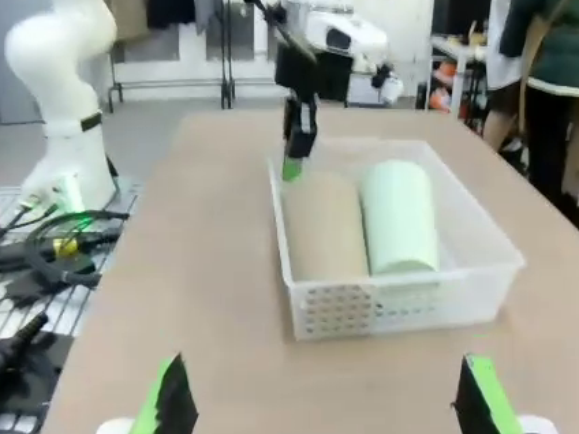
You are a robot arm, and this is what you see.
Estimate the distance from the camera to the surface at (493,26).
Roughly 2.08 m
Find which of the surface at (123,355) and the surface at (444,34) lies farther from the camera.
The surface at (444,34)
nearer the camera? the surface at (195,98) or the surface at (301,157)
The surface at (301,157)
Need to know if the surface at (572,40) is further from the camera than the surface at (561,335).
Yes
What's the distance between the surface at (493,26) and the surface at (561,335)?
Roughly 2.07 m
Tell me the distance between the surface at (444,34) and the surface at (195,98).
Roughly 2.22 m
